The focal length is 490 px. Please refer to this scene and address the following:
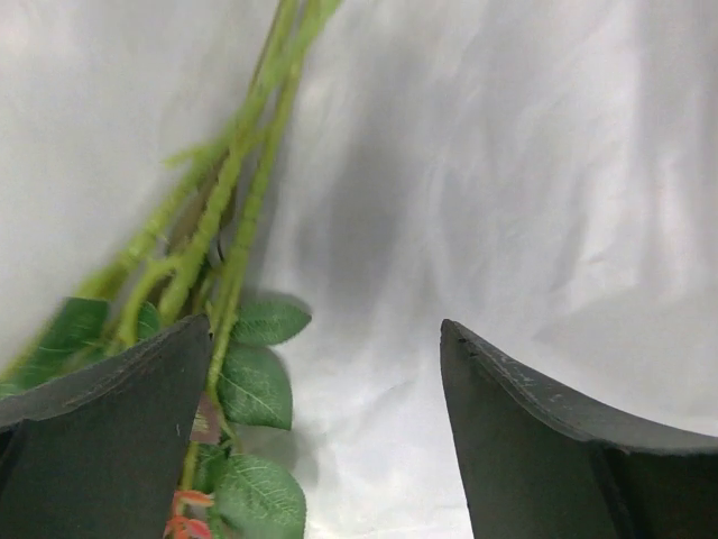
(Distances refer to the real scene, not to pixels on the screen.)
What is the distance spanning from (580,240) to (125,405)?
0.16 meters

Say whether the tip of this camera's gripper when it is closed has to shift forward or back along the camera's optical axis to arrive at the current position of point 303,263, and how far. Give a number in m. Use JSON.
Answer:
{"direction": "forward", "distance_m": 0.038}

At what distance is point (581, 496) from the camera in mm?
62

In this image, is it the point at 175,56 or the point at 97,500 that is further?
the point at 175,56

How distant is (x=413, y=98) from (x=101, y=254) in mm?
135

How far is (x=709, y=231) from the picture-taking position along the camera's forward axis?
0.584 feet

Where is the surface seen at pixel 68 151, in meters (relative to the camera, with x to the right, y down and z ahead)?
(-0.111, -0.045, 0.181)

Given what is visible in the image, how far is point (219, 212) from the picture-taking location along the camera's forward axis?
0.596 ft

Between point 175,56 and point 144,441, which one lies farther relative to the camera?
point 175,56

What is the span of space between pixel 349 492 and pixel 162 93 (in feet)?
0.58

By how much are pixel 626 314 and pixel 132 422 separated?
17.3 cm

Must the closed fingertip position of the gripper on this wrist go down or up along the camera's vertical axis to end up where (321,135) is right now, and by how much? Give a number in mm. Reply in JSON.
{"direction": "up", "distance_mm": 67}

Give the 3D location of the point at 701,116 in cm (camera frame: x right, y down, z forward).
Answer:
(11.8, -5.3, 17.0)

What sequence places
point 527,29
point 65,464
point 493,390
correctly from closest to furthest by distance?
point 65,464 < point 493,390 < point 527,29

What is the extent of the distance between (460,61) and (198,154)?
0.329ft

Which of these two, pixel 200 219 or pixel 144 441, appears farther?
pixel 200 219

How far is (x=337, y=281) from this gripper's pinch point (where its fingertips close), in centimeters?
4.2

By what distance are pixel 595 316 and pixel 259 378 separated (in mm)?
133

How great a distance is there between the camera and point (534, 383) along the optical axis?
0.10 m

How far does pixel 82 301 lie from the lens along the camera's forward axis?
0.622 feet

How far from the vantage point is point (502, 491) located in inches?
3.63

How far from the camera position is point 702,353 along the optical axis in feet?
0.62

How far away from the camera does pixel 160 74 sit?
17.3 centimetres

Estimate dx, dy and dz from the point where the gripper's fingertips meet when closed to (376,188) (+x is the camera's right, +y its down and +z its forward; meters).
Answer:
(0.017, -0.048, 0.031)

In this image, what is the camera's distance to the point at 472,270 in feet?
0.61

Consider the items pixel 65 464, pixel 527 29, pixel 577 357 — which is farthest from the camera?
pixel 577 357

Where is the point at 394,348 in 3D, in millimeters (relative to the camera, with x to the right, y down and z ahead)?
(14, 31, 193)
